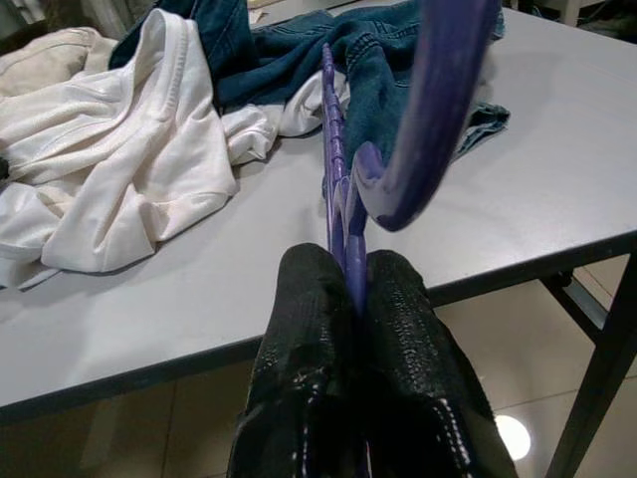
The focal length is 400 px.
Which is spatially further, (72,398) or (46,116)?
(46,116)

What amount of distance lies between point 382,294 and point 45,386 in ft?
0.710

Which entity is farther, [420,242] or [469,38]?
[420,242]

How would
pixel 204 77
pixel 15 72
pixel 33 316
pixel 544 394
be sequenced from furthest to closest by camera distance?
pixel 544 394 → pixel 15 72 → pixel 204 77 → pixel 33 316

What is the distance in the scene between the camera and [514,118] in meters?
0.308

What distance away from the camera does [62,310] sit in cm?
24.7

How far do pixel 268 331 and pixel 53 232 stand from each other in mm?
249

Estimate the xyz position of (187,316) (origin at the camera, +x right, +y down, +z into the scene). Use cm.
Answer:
(-7.4, 4.4, 22.3)

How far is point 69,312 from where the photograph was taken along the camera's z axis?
24.4 centimetres

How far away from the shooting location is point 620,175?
24.1 centimetres

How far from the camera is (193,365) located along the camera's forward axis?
0.658 ft

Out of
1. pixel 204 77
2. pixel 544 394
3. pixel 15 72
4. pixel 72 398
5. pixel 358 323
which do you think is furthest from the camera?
pixel 544 394

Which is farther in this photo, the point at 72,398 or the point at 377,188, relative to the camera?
the point at 72,398

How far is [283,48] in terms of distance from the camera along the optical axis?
37.1 cm

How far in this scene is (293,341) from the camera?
60mm

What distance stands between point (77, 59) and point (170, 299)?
358mm

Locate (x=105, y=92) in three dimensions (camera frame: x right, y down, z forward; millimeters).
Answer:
(-187, -127, 345)

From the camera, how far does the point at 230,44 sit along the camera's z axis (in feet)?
1.090

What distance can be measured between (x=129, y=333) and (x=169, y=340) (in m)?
0.027

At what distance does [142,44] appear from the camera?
0.326 meters

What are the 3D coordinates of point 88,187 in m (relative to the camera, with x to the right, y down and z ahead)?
(-0.151, -0.032, 0.258)

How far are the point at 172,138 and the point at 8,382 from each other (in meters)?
0.186

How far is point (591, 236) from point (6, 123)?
17.13 inches
